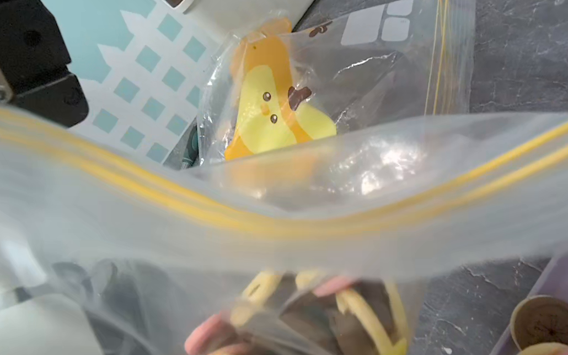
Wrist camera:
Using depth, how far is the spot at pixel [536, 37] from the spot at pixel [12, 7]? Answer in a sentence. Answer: The estimated distance from the spot at pixel [12, 7] to the spot at pixel [536, 37] is 312 mm.
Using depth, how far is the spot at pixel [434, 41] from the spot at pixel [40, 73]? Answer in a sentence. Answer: The estimated distance from the spot at pixel [40, 73] to the spot at pixel [434, 41] is 245 mm.
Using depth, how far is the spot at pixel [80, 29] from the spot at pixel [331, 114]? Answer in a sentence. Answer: The estimated distance from the spot at pixel [331, 114] to the spot at pixel [80, 29] is 455 mm.
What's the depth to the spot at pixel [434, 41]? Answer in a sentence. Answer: From where the picture was taken, the spot at pixel [434, 41] is about 270 mm away.
